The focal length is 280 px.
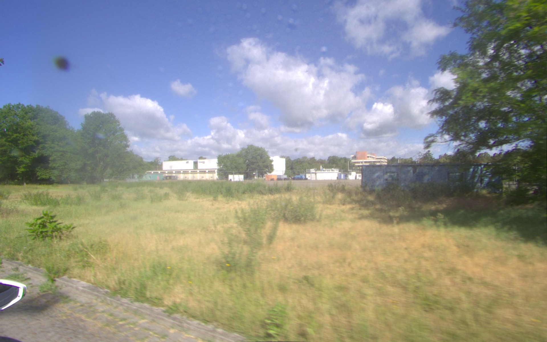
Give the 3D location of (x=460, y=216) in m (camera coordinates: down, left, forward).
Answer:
(1.05, -5.03, 7.54)

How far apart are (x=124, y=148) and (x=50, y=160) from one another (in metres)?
20.3

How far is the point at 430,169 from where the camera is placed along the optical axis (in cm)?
1481

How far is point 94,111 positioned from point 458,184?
48.9 metres

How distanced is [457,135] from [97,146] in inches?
1885

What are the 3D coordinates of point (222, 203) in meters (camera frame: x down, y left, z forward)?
(1.40, 2.75, 15.12)

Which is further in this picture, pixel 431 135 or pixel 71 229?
pixel 431 135

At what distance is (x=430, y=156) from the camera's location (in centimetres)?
1480

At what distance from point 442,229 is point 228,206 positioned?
953 cm

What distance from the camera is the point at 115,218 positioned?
366 inches

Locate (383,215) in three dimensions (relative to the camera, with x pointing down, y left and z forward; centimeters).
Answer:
(122, -362, 922)

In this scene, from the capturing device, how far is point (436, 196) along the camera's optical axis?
12238 millimetres

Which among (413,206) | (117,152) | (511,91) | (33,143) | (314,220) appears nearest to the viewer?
(511,91)

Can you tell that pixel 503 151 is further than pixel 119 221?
Yes

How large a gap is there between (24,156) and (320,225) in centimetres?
5890

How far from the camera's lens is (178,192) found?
20.4m

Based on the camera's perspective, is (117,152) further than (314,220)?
Yes

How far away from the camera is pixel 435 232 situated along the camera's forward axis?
6506 mm

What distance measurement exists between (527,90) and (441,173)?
8.60m

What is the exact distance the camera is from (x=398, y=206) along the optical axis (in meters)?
10.6

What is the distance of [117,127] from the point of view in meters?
43.8

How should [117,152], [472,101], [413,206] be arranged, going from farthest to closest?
1. [117,152]
2. [413,206]
3. [472,101]

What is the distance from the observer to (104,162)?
1788 inches
